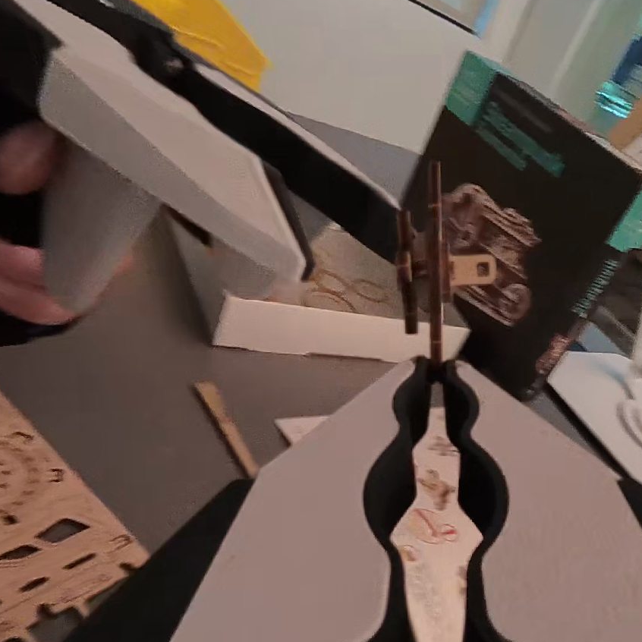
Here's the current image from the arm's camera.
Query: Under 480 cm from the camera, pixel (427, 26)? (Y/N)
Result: Y
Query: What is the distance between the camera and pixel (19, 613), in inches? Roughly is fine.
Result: 8
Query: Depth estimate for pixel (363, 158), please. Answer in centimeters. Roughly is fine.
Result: 76
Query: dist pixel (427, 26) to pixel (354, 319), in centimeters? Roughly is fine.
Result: 326
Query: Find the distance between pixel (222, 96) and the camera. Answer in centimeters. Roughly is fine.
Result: 21
